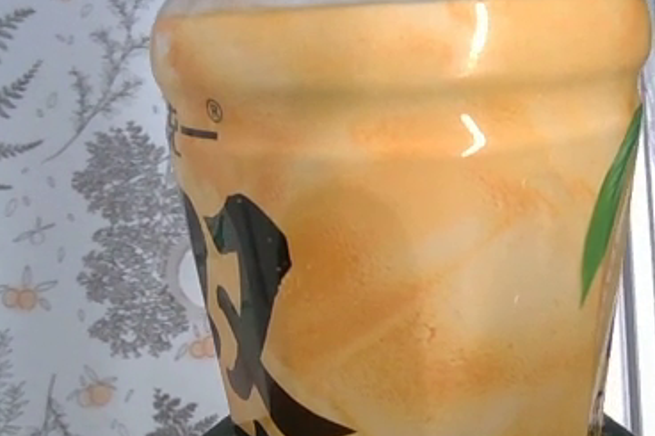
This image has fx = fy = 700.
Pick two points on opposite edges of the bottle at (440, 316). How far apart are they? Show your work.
Real span ~ 5.0 cm
Endpoints: (209, 316), (611, 316)
Span in pixels = 611 - 209 = 402 px
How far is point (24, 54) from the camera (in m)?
0.361
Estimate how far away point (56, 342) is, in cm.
34.6
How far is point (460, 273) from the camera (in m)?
0.070
